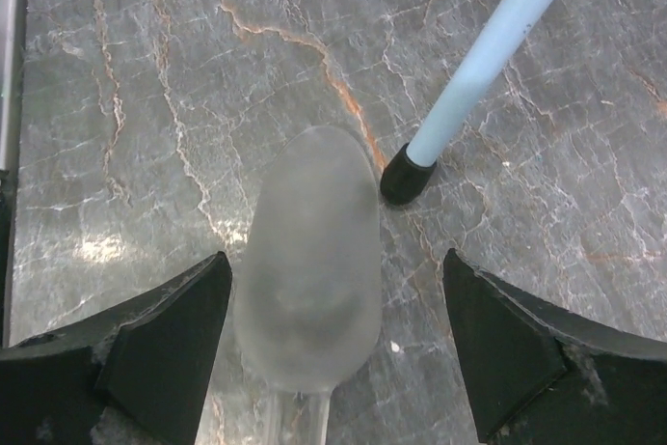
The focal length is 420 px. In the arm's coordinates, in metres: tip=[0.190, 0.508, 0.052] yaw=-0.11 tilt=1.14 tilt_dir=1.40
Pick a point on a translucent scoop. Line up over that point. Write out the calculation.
Translucent scoop: pixel (309, 281)
Where the gripper would land: (324, 274)
Error right in the image ≈ -0.007 m
Error up in the image ≈ -0.004 m
Image right, in the arm's axes = (cos(yaw), sin(yaw)) = (cos(-0.11), sin(-0.11)) = (0.994, -0.110)
Image up, in the arm's axes = (-sin(yaw), cos(yaw)) = (0.110, 0.994)
Move = error right × image right + error up × image up = -0.007 × (0.994, -0.110) + (-0.004) × (0.110, 0.994) = (-0.007, -0.003) m
New position = tip + move = (0.190, 0.508) + (-0.007, -0.003) = (0.183, 0.505) m
Length of the move = √((-0.007)² + (-0.003)²) = 0.008 m
Already lined up (within 0.02 m)? 0.008 < 0.02, so yes
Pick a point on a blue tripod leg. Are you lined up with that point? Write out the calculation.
Blue tripod leg: pixel (460, 88)
Where the gripper would land: (324, 274)
Error right in the image ≈ 0.042 m
Error up in the image ≈ 0.060 m
Image right, in the arm's axes = (cos(yaw), sin(yaw)) = (cos(-0.11), sin(-0.11)) = (0.994, -0.110)
Image up, in the arm's axes = (-sin(yaw), cos(yaw)) = (0.110, 0.994)
Move = error right × image right + error up × image up = 0.042 × (0.994, -0.110) + 0.060 × (0.110, 0.994) = (0.048, 0.055) m
New position = tip + move = (0.190, 0.508) + (0.048, 0.055) = (0.238, 0.563) m
Length of the move = √(0.048² + 0.055²) = 0.073 m
Lined up (within 0.02 m)? 0.073 ≥ 0.02, so no
